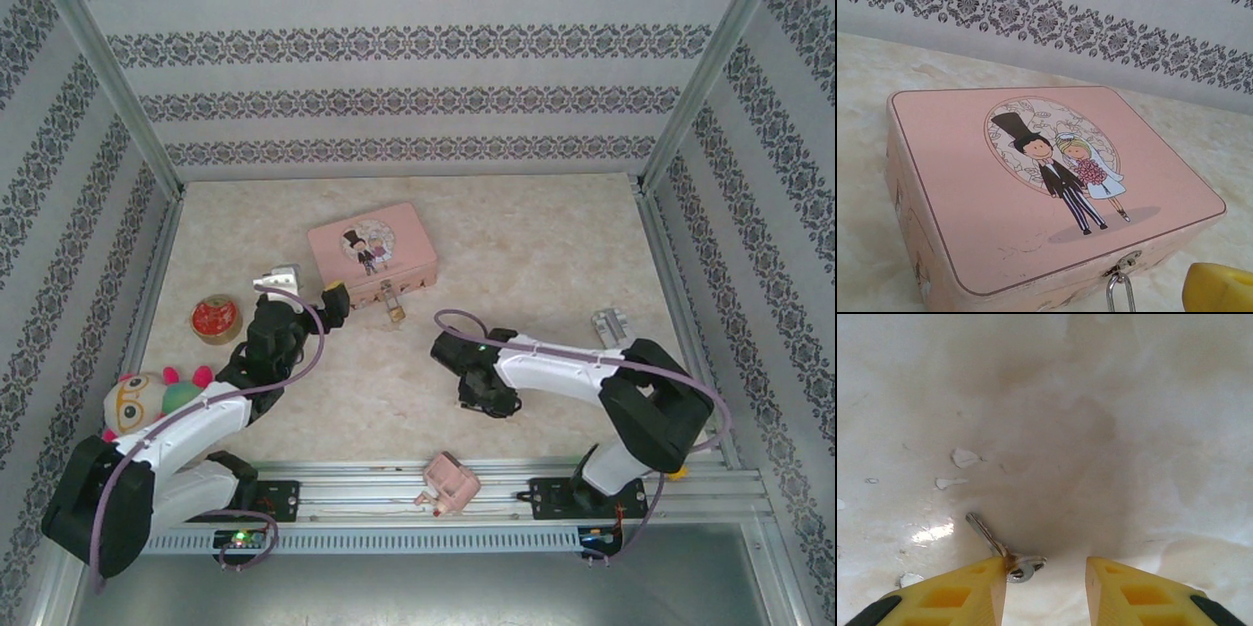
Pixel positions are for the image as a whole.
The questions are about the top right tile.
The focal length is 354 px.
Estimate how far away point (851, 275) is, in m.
0.251
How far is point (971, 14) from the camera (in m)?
0.500
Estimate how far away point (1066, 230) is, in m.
0.226
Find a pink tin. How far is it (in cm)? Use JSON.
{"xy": [1029, 193], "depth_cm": 24.0}
